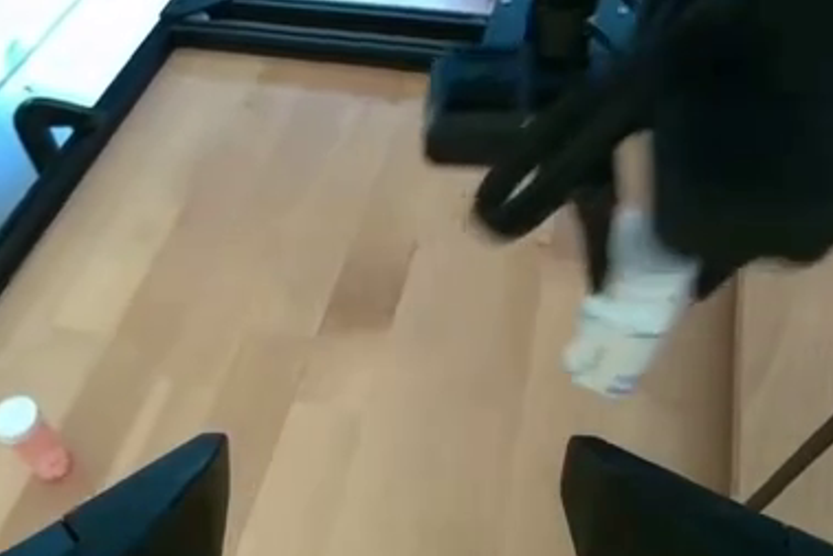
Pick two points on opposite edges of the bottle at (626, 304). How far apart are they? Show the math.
Actual size ≈ 3.4 cm
Edges: (597, 293), (675, 322)
Apparent size = sqrt((675 - 597)^2 + (322 - 293)^2) = 83 px
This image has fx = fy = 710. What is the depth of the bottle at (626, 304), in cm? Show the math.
Distance = focal length * actual size / apparent size = 710 * 3.4 / 83 = 29.1 cm
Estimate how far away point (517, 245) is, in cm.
52.3
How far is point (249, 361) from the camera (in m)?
0.48
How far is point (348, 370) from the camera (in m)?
0.47
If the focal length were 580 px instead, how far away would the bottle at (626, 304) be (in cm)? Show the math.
Distance = focal length * actual size / apparent size = 580 * 3.4 / 83 = 23.8 cm
